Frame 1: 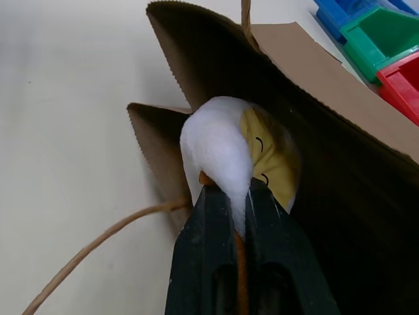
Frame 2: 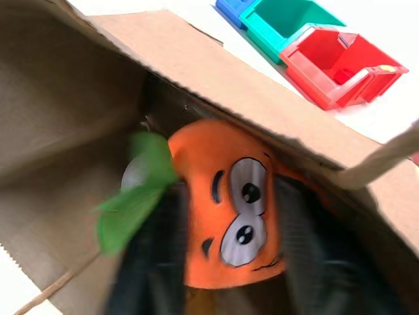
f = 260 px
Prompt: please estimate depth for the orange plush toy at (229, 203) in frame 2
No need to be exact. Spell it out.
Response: ninety-seven millimetres

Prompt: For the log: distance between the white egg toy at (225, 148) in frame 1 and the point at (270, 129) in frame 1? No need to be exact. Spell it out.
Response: fifty-five millimetres

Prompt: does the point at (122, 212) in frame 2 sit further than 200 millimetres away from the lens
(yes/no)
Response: no

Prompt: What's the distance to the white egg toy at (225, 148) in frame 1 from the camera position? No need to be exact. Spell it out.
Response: seventy-nine millimetres

